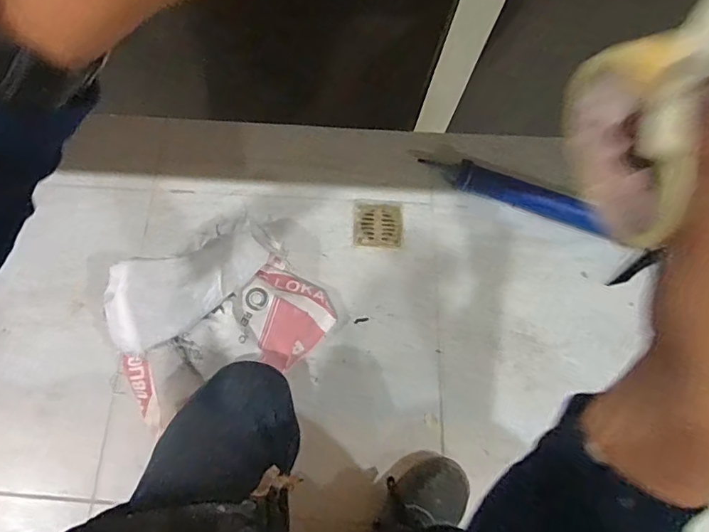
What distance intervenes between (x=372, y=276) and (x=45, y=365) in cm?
68.5

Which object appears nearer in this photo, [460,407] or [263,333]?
[263,333]

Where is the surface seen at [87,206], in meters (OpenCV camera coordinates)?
(-0.569, -0.126, 0.951)

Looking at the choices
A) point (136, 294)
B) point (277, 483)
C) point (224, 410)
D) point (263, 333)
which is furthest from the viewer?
point (263, 333)

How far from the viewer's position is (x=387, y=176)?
109.0 cm

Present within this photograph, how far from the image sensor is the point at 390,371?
0.92 metres

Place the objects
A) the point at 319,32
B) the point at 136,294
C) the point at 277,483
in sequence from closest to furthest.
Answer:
the point at 319,32
the point at 277,483
the point at 136,294

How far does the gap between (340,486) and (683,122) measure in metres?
0.82

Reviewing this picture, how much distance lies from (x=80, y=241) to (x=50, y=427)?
0.37 meters

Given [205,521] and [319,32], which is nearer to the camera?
[319,32]

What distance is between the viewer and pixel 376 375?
3.030 feet

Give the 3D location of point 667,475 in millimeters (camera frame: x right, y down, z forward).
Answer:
(140, 94, 243)

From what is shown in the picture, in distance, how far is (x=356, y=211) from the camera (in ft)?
3.41

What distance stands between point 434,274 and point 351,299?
0.568 feet

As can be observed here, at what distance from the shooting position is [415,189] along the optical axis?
1064 mm

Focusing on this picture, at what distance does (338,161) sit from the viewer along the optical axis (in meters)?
1.11

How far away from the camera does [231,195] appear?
1036 millimetres

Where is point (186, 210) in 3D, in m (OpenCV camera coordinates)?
(-0.367, -0.121, 1.000)

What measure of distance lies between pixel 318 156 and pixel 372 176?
134 mm

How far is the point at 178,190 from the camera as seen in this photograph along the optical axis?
1020 mm

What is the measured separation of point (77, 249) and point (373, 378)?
66.2 cm

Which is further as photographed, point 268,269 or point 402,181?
point 402,181

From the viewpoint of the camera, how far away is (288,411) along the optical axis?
2.210 feet
